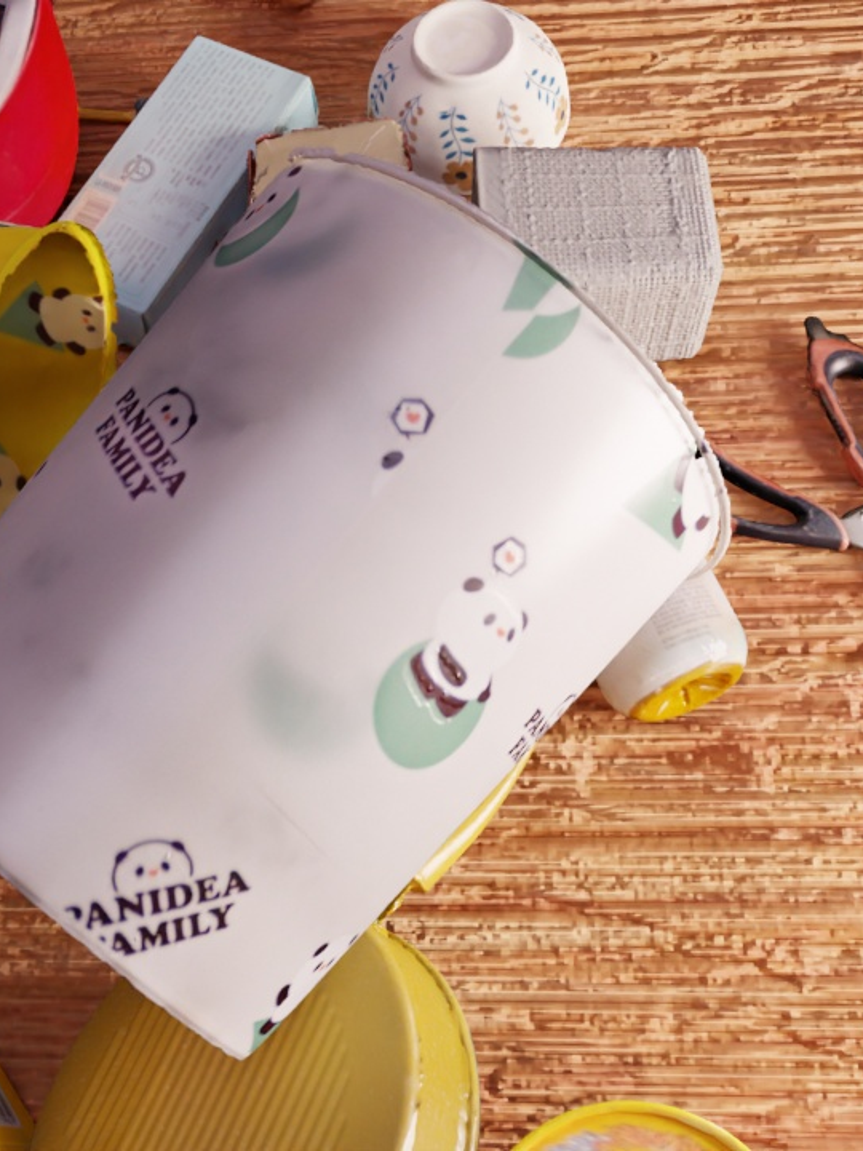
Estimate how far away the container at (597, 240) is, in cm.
73.0
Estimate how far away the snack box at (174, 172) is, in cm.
79.5
